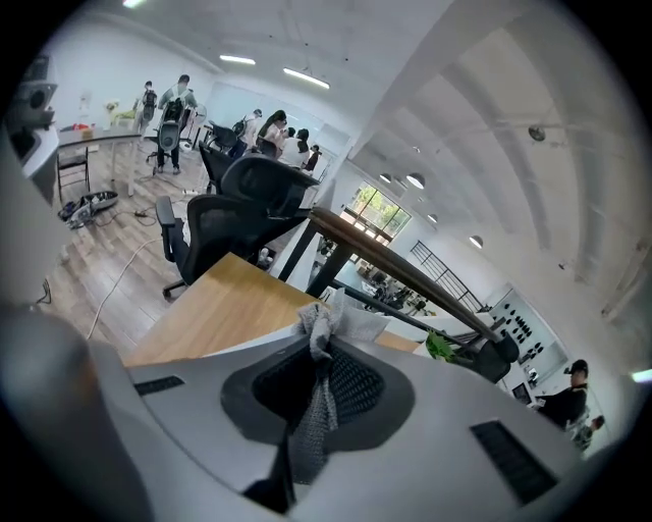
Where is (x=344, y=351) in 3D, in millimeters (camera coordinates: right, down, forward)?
(11, 50, 78)

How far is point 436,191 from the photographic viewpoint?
4.630 metres

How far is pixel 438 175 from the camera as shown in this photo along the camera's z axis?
3901 mm

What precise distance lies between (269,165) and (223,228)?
0.275m

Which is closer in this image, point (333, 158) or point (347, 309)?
point (347, 309)

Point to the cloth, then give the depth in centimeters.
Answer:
(318, 336), 9.2 centimeters

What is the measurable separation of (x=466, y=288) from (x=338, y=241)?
638.8 centimetres

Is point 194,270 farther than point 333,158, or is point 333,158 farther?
point 333,158

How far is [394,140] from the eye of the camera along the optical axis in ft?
12.117

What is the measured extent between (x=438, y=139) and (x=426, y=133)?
339 mm

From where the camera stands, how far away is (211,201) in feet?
1.156

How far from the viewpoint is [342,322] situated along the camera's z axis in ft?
0.366

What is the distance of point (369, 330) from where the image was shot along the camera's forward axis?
0.114 metres

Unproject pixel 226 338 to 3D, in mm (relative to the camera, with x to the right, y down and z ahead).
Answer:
(-220, 178, 292)

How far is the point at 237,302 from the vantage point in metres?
0.377

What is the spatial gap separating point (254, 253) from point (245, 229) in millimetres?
316

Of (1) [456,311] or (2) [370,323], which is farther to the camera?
(1) [456,311]

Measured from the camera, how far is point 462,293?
4.555 metres
